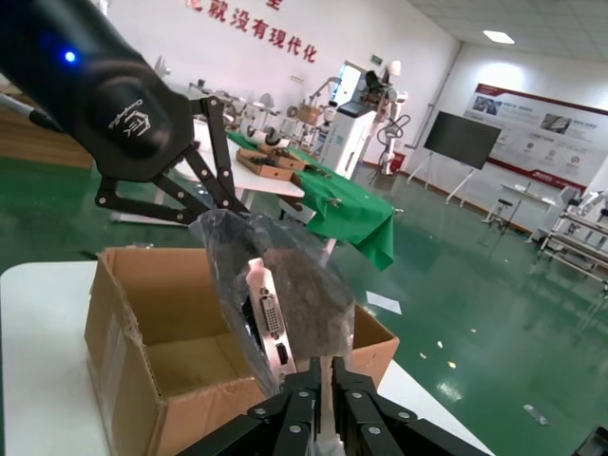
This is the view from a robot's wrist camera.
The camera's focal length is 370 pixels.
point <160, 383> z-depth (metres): 0.5
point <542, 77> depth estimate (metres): 6.3
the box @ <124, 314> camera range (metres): 0.4
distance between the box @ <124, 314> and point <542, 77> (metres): 7.7
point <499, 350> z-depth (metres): 2.6
